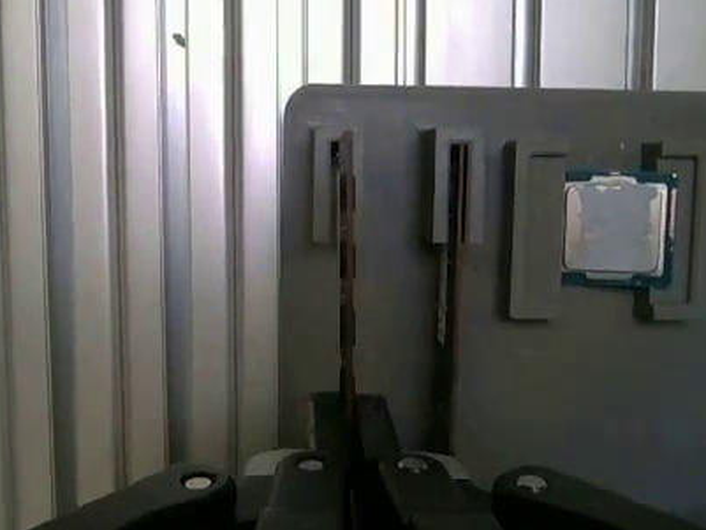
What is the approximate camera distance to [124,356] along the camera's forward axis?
23.5 centimetres

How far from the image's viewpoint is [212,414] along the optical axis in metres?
0.240

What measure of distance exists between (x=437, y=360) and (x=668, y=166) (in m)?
0.096

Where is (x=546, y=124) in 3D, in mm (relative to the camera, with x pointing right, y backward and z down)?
(62, -228, -46)

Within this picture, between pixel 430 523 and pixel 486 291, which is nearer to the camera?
pixel 430 523

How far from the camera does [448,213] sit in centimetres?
21.2

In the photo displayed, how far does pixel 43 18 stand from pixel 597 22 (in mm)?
185

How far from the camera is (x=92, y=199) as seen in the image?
0.226 m

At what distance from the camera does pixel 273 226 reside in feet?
0.763

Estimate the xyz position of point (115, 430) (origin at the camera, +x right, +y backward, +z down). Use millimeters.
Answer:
(-82, -237, 57)

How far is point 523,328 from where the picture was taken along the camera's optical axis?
0.780 ft

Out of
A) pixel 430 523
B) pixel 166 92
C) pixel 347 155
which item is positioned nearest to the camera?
pixel 430 523

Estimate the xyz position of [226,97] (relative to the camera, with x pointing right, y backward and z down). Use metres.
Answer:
(-0.042, -0.226, -0.056)

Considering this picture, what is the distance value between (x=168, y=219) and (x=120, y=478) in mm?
93

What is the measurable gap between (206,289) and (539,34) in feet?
0.462

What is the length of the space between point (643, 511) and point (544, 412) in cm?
14.3

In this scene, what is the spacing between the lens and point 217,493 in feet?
0.339

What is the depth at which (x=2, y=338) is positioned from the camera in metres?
0.230

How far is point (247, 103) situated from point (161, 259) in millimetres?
60

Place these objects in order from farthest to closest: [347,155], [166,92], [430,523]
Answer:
1. [166,92]
2. [347,155]
3. [430,523]

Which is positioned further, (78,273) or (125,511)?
(78,273)

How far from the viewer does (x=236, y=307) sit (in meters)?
0.237

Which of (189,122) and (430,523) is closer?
(430,523)
